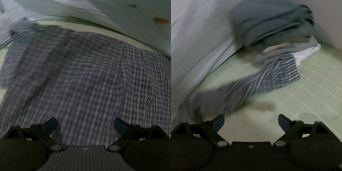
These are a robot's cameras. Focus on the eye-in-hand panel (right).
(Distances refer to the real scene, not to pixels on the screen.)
Tell me how far it is between pixel column 298, row 93 and pixel column 328, row 94.
3.3in
camera to pixel column 298, row 93 distance pls
8.9in
Is pixel column 268, row 22 less than 5in out from the lens? (Y/N)
N
Which is at a greater distance from the camera, pixel column 266, row 48 or pixel column 328, row 94?
Pixel column 266, row 48
How far is pixel column 266, row 48 from pixel column 294, row 98?
5.8in
Which one's nearer, pixel column 294, row 98 or pixel column 234, row 55?
Pixel column 294, row 98
